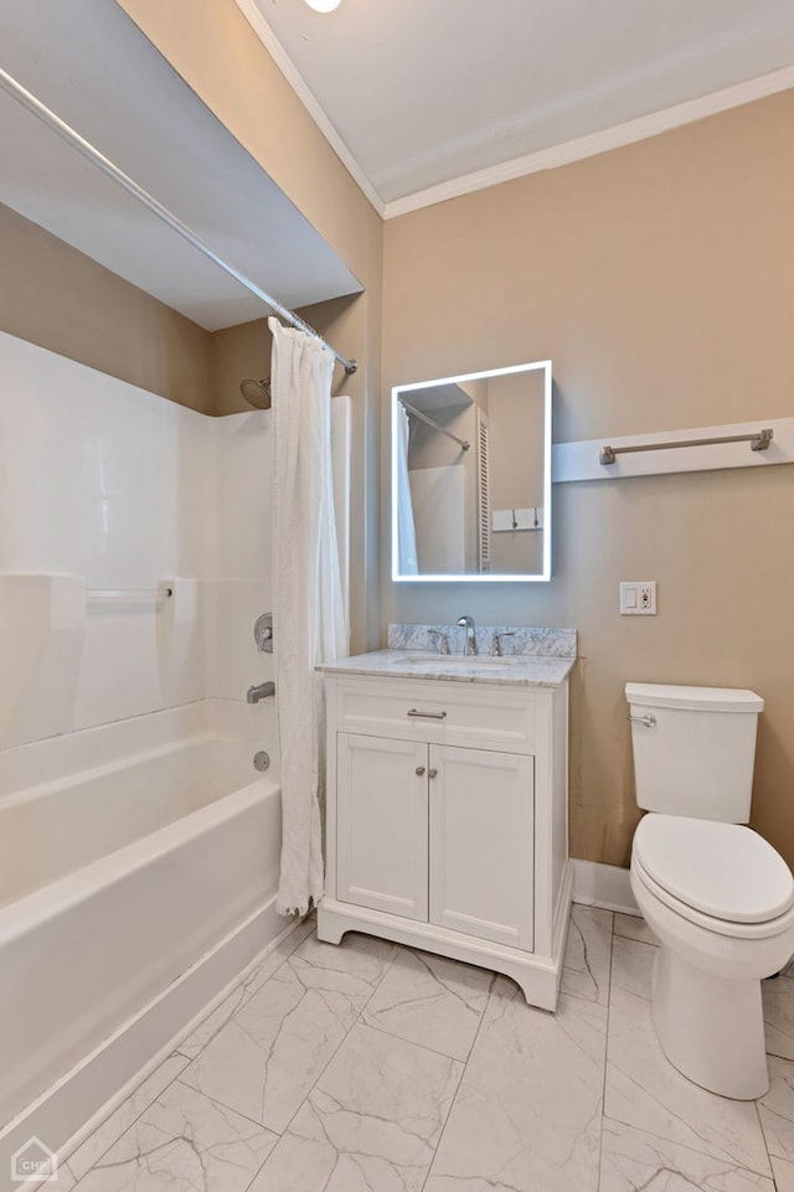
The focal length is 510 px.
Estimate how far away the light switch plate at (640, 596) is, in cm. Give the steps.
Opposite edges: (619, 598), (657, 598)
Actual size ≈ 12.7 cm
Apparent size = 657 - 619 = 38 px
Depth = focal length * actual size / apparent size = 510 * 12.7 / 38 = 170.4 cm
